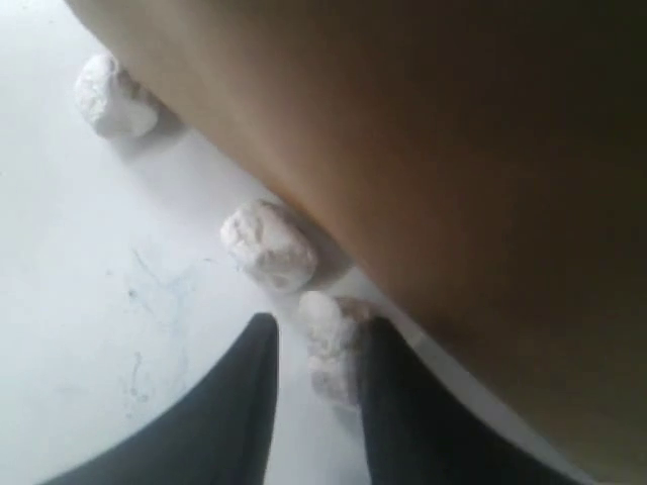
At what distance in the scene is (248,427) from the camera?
7.8cm

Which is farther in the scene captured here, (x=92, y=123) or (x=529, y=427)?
(x=92, y=123)

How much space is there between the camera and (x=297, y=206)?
5.18 inches

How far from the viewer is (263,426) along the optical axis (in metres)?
0.099

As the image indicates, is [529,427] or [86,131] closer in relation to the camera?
[529,427]

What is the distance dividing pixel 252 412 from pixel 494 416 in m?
0.077

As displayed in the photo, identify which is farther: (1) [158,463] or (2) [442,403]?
(2) [442,403]

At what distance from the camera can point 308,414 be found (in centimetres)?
13.4

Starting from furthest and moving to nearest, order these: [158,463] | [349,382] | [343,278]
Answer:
[343,278] > [349,382] > [158,463]

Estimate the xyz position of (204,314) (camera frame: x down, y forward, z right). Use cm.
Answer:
(2.7, 14.4, -3.4)

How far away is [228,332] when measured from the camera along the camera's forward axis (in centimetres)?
14.2

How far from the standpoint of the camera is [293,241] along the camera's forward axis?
13.4 centimetres

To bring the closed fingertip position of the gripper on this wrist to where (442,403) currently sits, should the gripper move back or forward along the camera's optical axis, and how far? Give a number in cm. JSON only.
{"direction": "back", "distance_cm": 3.9}

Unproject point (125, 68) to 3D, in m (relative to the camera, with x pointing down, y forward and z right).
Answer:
(-0.044, 0.145, -0.057)

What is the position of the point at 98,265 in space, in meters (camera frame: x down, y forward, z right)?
(0.013, 0.151, -0.067)

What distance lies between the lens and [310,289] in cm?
14.3

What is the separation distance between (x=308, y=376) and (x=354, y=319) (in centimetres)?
2.5

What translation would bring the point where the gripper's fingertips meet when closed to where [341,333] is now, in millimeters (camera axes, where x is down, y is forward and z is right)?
(-4, 2, 5)

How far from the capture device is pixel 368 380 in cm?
10.6

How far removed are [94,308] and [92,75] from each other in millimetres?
70

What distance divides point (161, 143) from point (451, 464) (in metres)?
0.133

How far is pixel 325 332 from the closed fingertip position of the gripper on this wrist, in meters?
0.006

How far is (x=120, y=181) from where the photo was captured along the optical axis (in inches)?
6.28

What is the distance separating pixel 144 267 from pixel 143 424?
4.4cm

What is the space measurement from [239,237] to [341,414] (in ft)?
0.178

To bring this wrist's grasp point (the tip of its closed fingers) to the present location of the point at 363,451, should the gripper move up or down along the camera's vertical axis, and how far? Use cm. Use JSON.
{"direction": "down", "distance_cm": 2.7}

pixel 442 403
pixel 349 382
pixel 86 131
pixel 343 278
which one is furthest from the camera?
pixel 86 131
